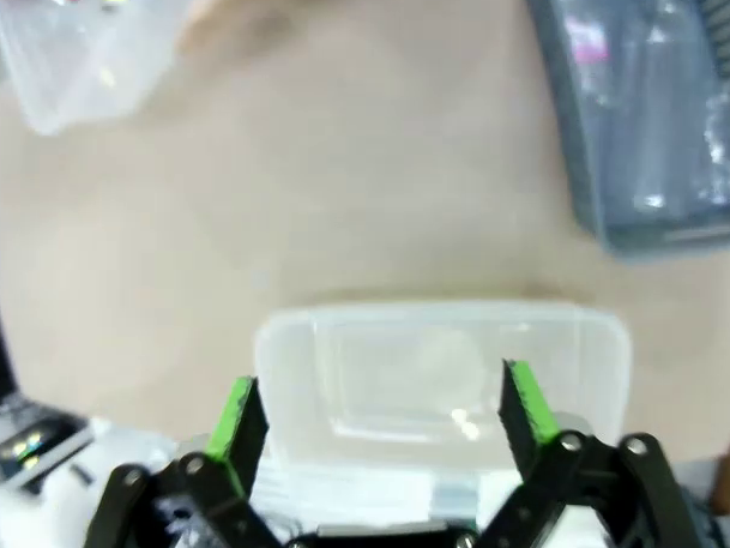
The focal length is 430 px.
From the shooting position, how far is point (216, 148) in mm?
450

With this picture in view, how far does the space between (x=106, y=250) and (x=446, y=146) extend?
0.453 m

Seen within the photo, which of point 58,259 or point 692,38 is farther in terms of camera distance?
point 58,259

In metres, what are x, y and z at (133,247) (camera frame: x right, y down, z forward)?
(-0.297, -0.035, 0.505)

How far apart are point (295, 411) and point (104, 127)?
1.452 feet

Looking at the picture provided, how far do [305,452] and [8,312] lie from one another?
61.5 centimetres

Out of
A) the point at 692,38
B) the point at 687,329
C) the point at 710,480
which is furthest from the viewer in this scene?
the point at 710,480

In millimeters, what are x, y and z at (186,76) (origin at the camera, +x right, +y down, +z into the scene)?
(-206, -229, 438)

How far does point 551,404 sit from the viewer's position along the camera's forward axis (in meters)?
0.429

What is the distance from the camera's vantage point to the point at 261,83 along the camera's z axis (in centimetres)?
42.2

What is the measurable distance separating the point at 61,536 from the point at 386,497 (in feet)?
1.734

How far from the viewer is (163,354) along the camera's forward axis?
1.739 ft

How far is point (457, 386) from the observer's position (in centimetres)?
44.8

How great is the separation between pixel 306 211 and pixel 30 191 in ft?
1.590

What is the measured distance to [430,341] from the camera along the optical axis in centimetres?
44.3

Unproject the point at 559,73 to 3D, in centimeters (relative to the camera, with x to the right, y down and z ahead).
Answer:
(16.3, -16.9, 31.5)

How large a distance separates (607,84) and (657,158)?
3.44 inches

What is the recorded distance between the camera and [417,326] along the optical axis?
44.4 cm

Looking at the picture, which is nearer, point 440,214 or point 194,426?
point 440,214

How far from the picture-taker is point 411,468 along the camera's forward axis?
48.2 cm

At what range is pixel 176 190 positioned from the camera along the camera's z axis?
472 millimetres

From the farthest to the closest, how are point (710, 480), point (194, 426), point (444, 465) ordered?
point (710, 480) → point (194, 426) → point (444, 465)

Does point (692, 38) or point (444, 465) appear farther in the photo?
point (444, 465)
